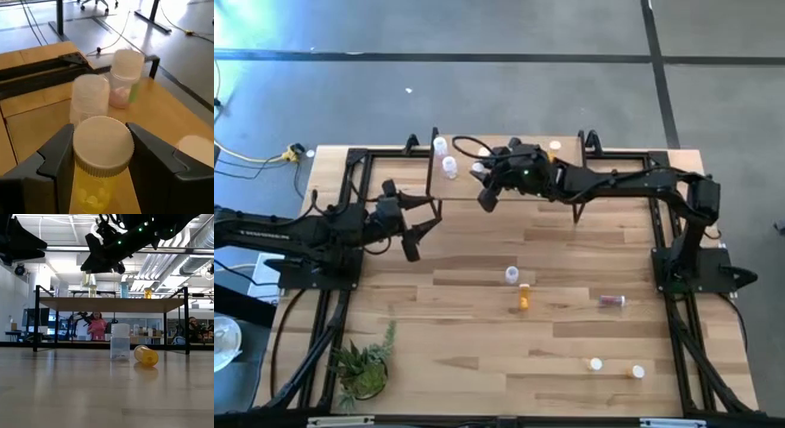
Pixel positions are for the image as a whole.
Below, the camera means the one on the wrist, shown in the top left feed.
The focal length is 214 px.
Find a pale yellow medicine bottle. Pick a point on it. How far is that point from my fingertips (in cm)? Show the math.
Where the fingertips would meet: pixel (102, 131), depth ~ 10.9 cm
Pale yellow medicine bottle: pixel (97, 168), depth ~ 8.1 cm
Forward = object depth - fingertip depth = 8.1 - 10.9 = -2.8 cm
Right of the fingertips ~ -0.5 cm
Down from the fingertips ~ 0.9 cm
Straight-line distance = sqrt(forward**2 + right**2 + down**2) = sqrt((-2.8)**2 + (-0.5)**2 + 0.9**2) = 3.0 cm
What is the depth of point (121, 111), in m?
0.244
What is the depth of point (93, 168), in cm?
8.2
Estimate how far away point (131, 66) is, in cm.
21.7
